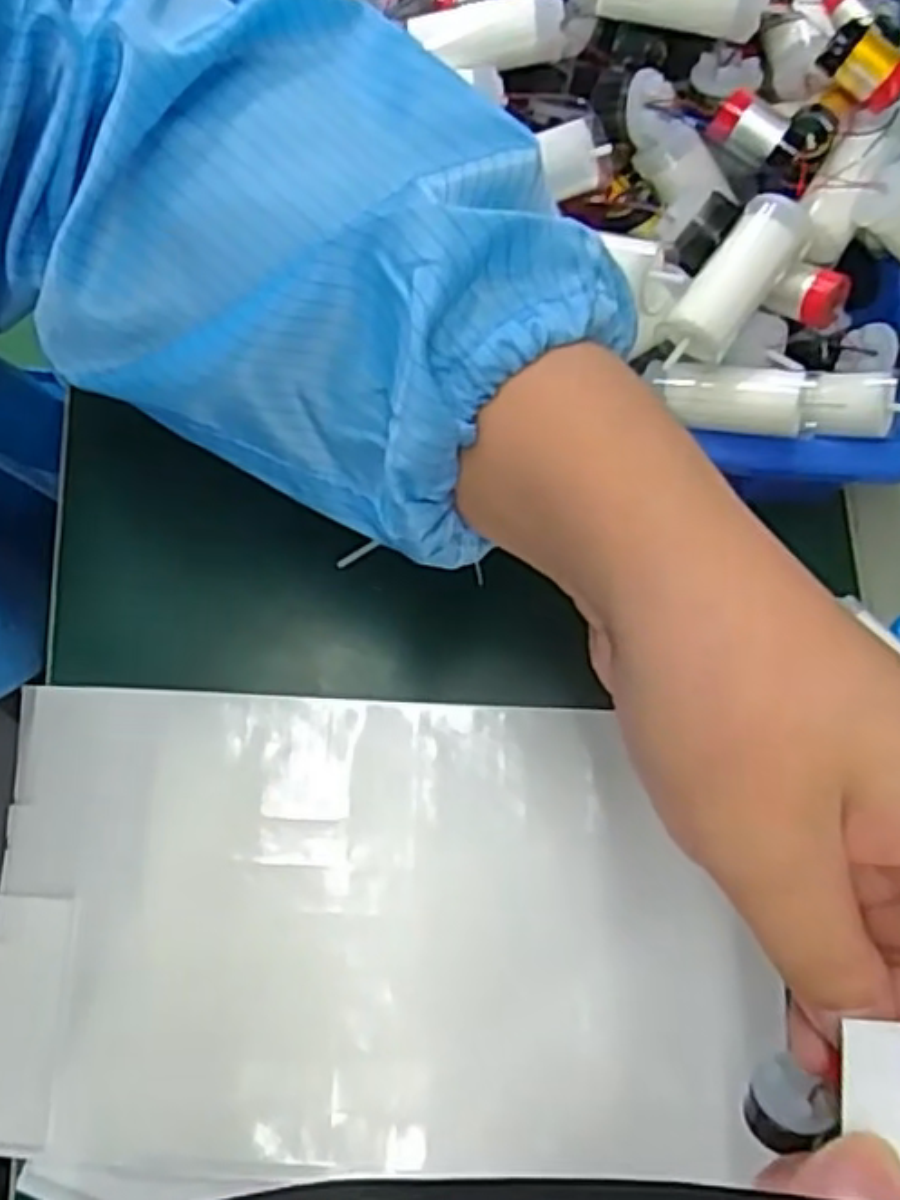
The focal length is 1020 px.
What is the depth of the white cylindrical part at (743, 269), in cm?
30.6
